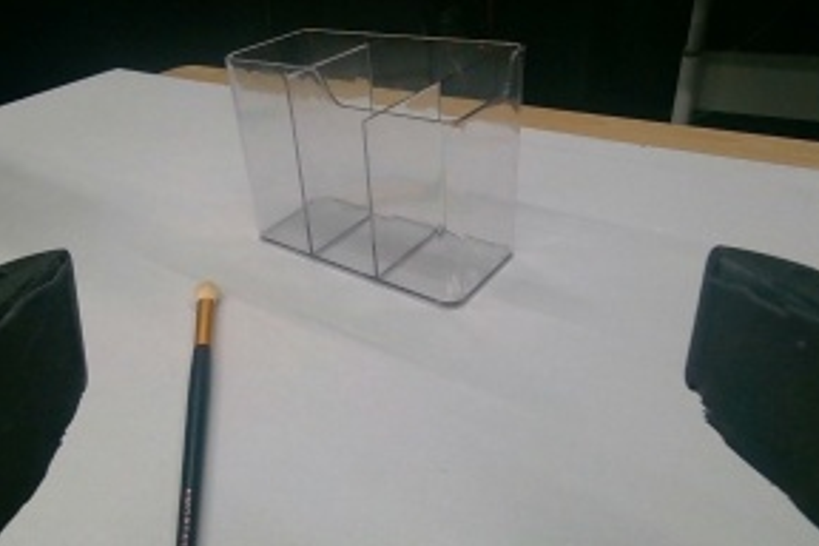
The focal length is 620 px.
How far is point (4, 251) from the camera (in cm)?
36.2
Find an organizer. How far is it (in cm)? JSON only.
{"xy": [379, 126], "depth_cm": 25.0}
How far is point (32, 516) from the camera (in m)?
0.198
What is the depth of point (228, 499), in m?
0.197
